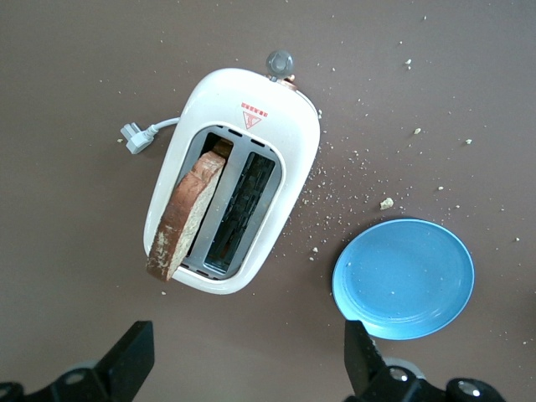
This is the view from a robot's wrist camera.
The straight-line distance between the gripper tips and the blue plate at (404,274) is 38.1 cm.
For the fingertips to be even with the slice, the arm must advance 8.1 cm.
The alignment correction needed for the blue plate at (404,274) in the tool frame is 20.9 cm to the right and 6.9 cm down.
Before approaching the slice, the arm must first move 4.9 cm to the left and 6.0 cm up.
